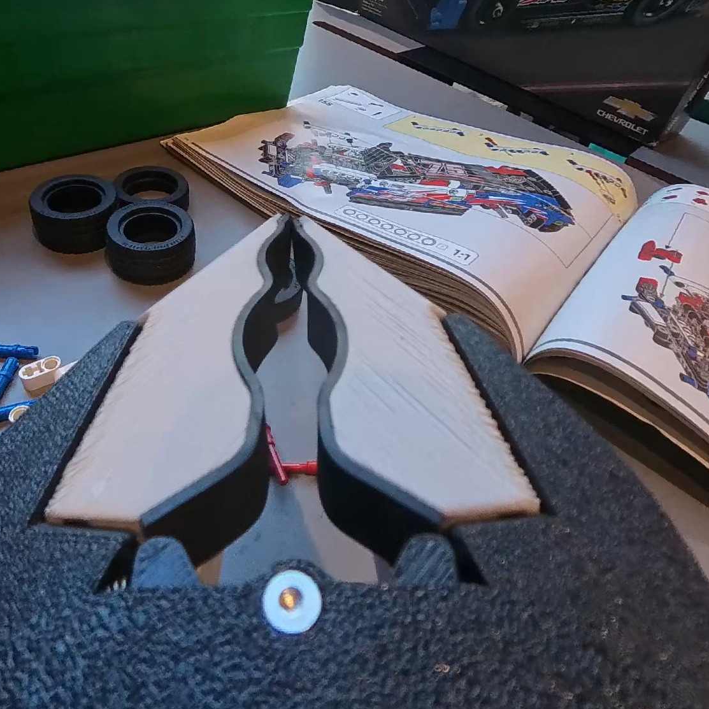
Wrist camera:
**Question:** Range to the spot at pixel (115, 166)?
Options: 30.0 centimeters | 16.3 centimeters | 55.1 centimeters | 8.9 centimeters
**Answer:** 30.0 centimeters

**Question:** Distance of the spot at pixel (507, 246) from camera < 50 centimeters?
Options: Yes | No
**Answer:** Yes

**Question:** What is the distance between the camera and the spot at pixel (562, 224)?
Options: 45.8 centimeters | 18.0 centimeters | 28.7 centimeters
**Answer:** 28.7 centimeters

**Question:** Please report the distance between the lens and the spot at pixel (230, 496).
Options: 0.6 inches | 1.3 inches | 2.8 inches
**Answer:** 2.8 inches

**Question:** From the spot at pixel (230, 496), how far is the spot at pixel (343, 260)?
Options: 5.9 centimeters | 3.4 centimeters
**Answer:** 5.9 centimeters

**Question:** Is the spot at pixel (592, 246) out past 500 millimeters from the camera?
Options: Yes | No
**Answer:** No

